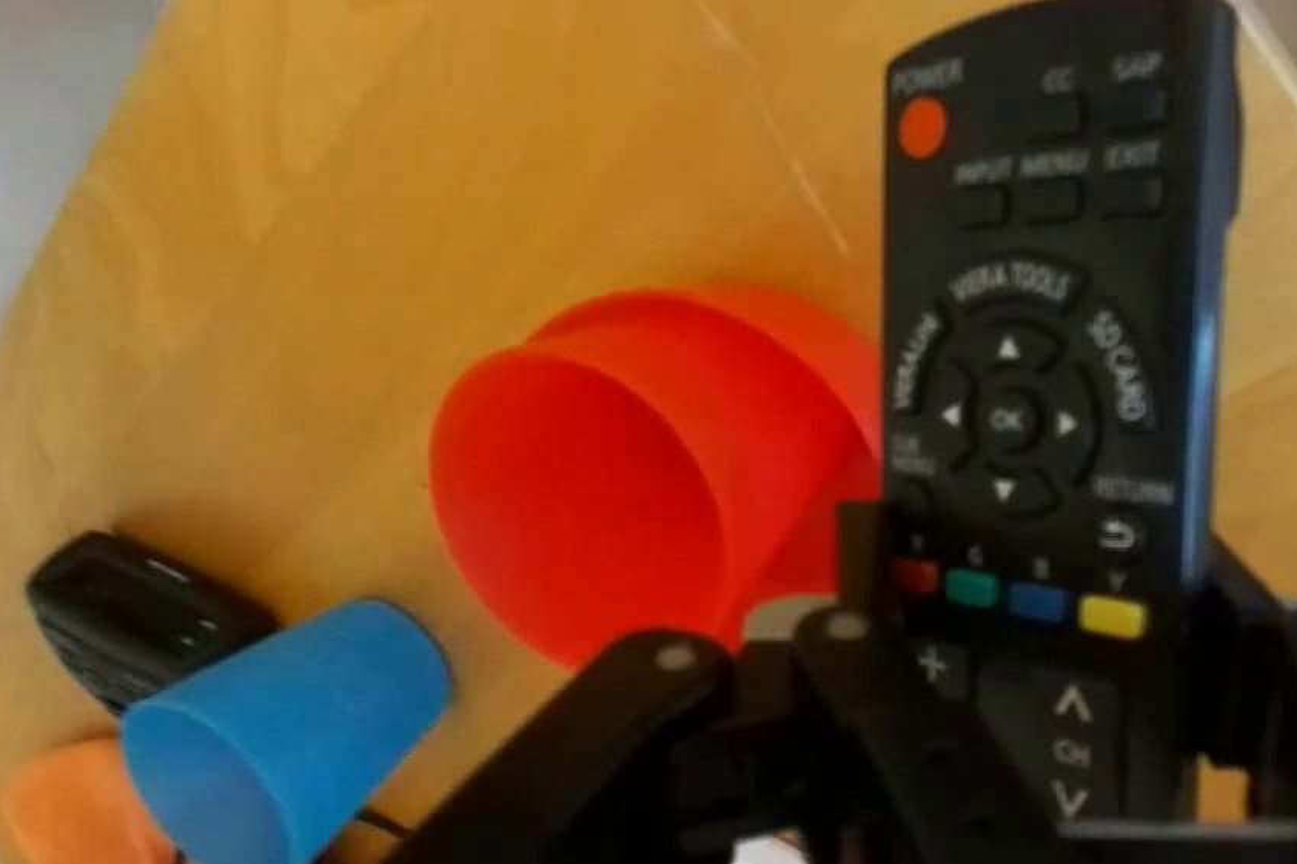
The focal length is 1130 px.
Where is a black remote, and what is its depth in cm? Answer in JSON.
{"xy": [1062, 107], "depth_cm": 13.0}
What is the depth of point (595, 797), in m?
0.10
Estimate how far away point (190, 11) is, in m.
0.34
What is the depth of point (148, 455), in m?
0.44
